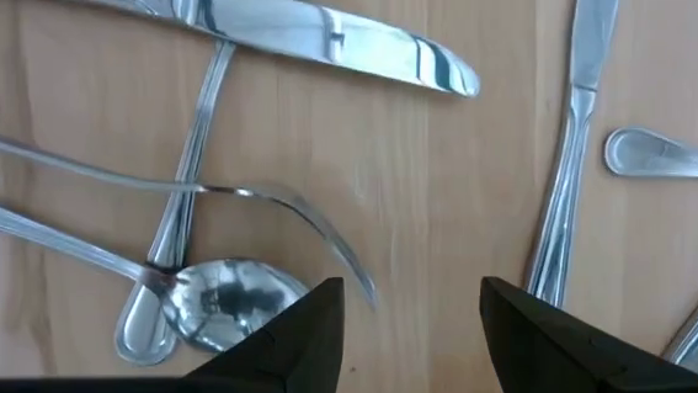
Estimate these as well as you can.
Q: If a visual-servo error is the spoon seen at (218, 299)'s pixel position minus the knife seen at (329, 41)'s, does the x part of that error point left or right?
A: Left
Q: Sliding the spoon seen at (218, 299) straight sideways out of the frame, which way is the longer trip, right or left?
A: Right
